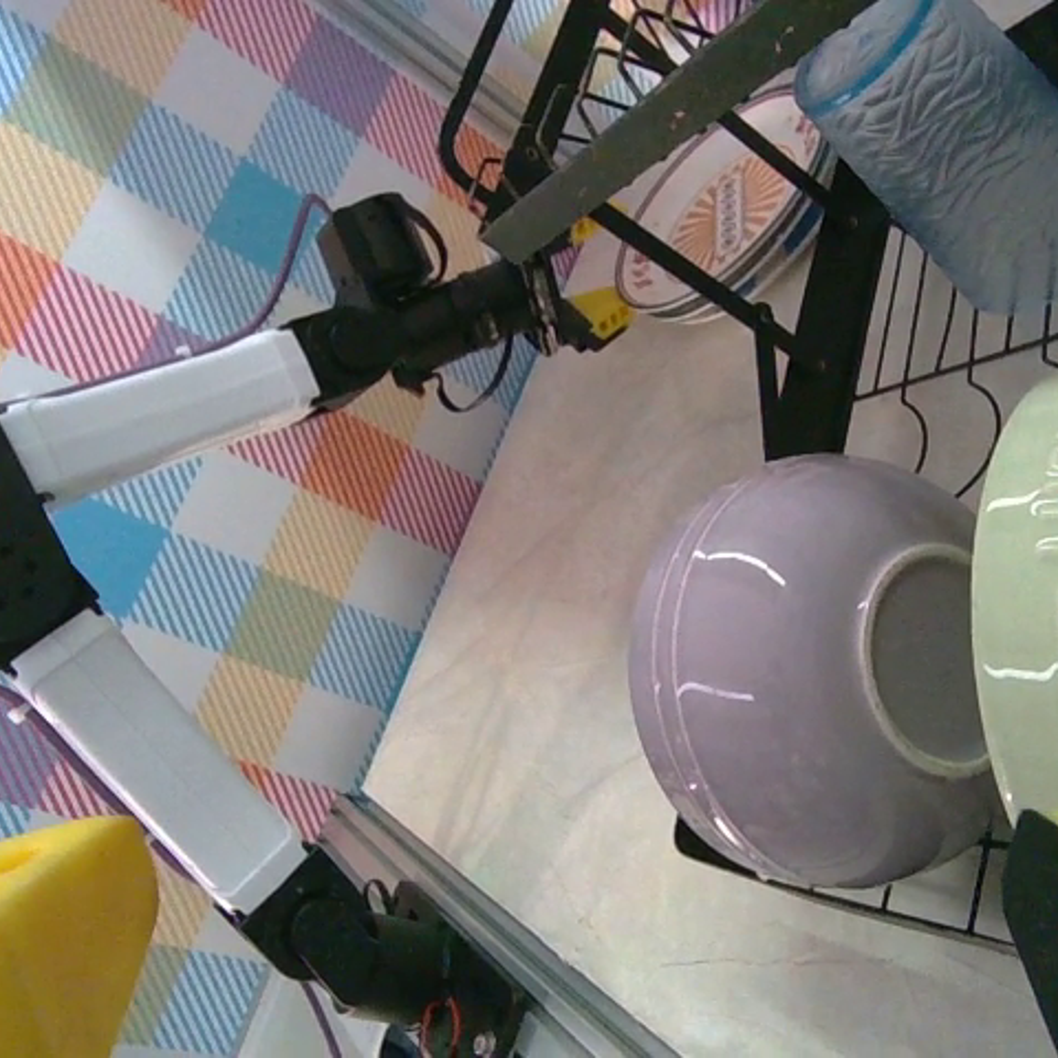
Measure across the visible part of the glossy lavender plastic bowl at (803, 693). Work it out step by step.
Physical span ≈ 13.6 cm
Edge pixels: (791, 462), (822, 884)
Apparent span = sqrt((822 - 791)^2 + (884 - 462)^2) = 423 px
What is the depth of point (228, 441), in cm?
53.6
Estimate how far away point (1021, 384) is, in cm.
37.9
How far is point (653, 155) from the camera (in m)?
0.259
